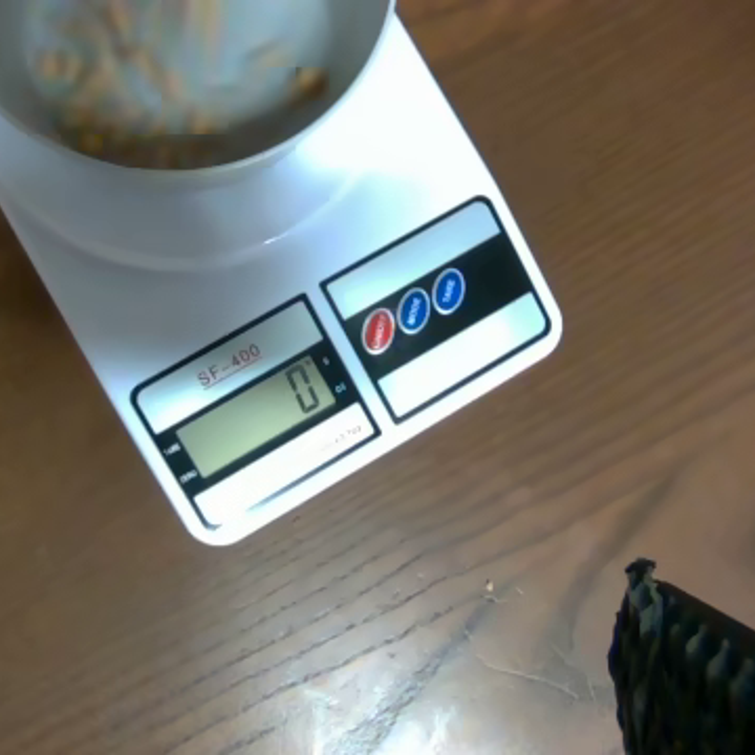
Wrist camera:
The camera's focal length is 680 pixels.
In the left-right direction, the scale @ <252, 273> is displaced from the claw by 1.6 cm left.
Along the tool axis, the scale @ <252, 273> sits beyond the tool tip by 15.0 cm.
